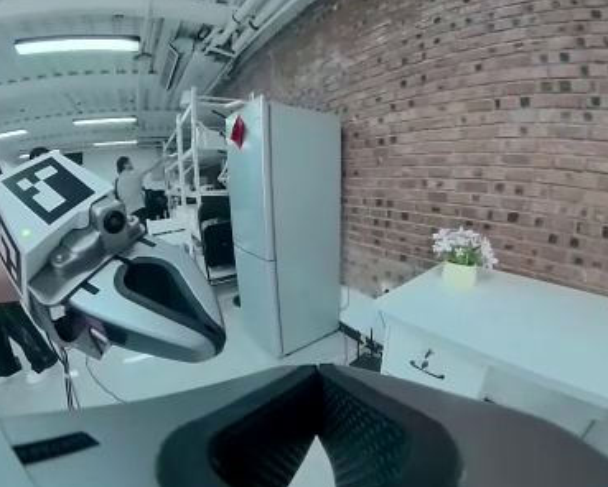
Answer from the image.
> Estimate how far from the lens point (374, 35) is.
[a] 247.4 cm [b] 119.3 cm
b
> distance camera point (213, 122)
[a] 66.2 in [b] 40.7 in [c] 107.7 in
c
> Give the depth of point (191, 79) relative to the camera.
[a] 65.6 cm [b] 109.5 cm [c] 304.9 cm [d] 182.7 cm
c
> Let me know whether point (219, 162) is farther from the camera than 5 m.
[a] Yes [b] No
b
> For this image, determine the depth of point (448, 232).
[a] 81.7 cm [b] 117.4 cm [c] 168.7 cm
a
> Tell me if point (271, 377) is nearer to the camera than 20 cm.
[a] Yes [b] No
a
